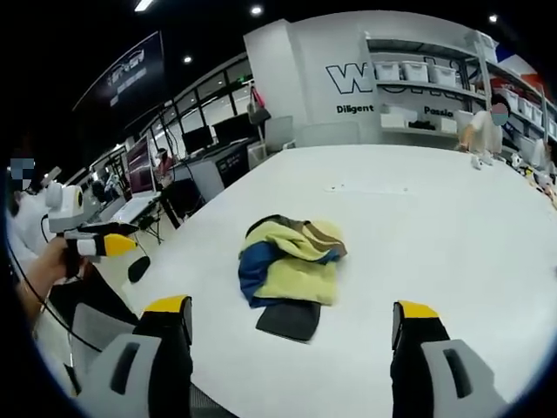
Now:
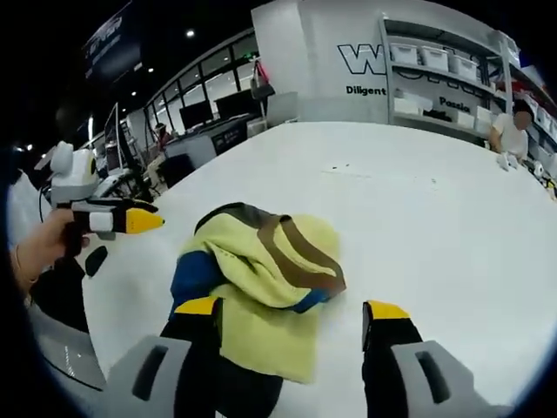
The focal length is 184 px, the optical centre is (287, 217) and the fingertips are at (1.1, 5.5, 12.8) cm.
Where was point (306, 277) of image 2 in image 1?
[325, 246]
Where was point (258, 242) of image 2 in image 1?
[297, 233]
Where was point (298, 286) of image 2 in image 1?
[322, 249]
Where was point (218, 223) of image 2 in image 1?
[269, 225]
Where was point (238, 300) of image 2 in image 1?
[289, 265]
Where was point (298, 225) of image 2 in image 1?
[315, 225]
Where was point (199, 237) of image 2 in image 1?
[259, 234]
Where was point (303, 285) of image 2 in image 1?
[325, 249]
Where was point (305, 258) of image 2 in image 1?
[322, 240]
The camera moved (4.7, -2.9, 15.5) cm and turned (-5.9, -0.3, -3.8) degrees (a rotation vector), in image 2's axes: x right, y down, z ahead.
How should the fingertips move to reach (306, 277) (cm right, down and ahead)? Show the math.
Same point in image 1: (325, 246)
Lens distortion: small
With the camera's turn undone = (325, 246) rotated by (5.9, 0.3, 3.8) degrees = (324, 229)
Shift in y = 229 - 277 = -48 px
Pixels from centre = 229 - 217 = 12 px
Depth = (focal length * move down - pixels from centre * move ahead) / shift = (184 * (-2.9) - 12 * 15.5) / (-48) = (-533.6 - 186) / (-48) = -719.6 / (-48) = 15.0 cm
Right of the camera: about 1.6 cm
Down from the camera: about 5.1 cm
From the fingertips = (right, down, depth) - fingertips = (1.6, 5.1, 15.0) - (1.1, 5.5, 12.8) = (0.5, -0.4, 2.2) cm
If I closed now, would that point be between the fingertips? no
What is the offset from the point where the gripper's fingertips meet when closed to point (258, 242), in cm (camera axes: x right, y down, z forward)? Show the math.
Same point in image 1: (297, 233)
Lens distortion: small
With the camera's turn undone = (297, 233) rotated by (5.9, 0.3, 3.8) degrees = (297, 215)
Shift in x = 297 - 258 = 39 px
Pixels from centre = 297 - 287 = 10 px
Depth = (focal length * move right - pixels from centre * move ahead) / shift = (184 * 4.7 - 10 * 15.5) / 39 = (864.8 - 155) / 39 = 709.8 / 39 = 18.2 cm
Right of the camera = (x - centre x) * depth / focal length = (258 - 287) * 18.2 / 184 = -2.9 cm
Down from the camera = (y - centre y) * depth / focal length = (242 - 217) * 18.2 / 184 = 2.5 cm
From the fingertips = (right, down, depth) - fingertips = (-2.9, 2.5, 18.2) - (1.1, 5.5, 12.8) = (-4.0, -3.0, 5.4) cm
If I closed now, would that point be between the fingertips? no
